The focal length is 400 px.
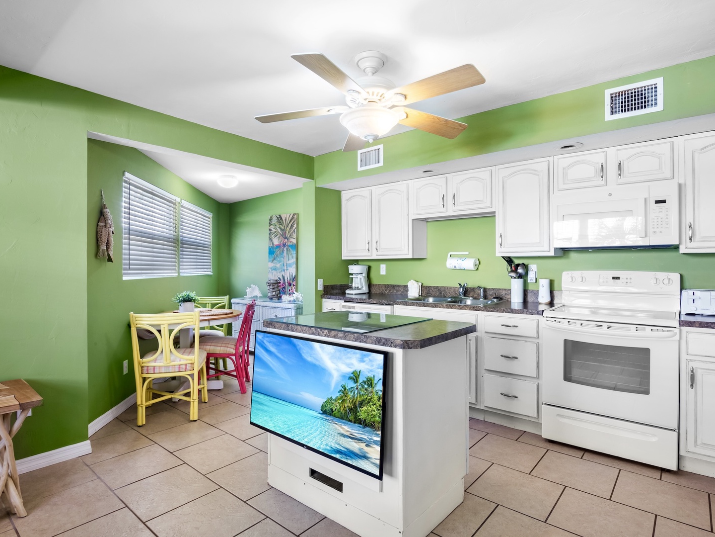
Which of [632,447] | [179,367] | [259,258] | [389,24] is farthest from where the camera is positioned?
[259,258]

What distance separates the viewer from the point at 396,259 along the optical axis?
4564 mm

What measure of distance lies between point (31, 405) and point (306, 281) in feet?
9.20

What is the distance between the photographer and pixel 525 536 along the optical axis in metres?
1.91

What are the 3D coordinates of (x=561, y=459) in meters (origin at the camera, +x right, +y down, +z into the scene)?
(1.36, 1.27, 2.67)

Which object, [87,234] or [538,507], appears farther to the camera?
[87,234]

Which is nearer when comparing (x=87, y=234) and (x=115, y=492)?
(x=115, y=492)

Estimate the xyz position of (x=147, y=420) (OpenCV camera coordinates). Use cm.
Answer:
(-176, 127, 341)

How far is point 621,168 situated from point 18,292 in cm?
409

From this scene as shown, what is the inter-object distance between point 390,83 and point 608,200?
1862 millimetres

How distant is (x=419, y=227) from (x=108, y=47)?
9.57 feet

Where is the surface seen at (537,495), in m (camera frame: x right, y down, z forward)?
(1.02, 1.27, 2.25)

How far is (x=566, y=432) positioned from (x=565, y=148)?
208 cm

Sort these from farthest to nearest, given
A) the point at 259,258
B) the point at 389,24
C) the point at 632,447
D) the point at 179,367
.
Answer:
the point at 259,258
the point at 179,367
the point at 632,447
the point at 389,24

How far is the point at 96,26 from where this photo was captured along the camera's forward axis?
2.12m

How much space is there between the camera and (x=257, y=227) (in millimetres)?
6131

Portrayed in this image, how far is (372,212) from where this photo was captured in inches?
175

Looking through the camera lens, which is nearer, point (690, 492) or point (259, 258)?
point (690, 492)

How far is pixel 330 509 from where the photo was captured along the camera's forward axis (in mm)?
2042

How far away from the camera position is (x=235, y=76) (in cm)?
265

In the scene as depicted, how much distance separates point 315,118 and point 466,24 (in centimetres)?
159

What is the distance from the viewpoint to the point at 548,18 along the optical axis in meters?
2.03

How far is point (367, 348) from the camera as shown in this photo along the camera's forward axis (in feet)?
6.04
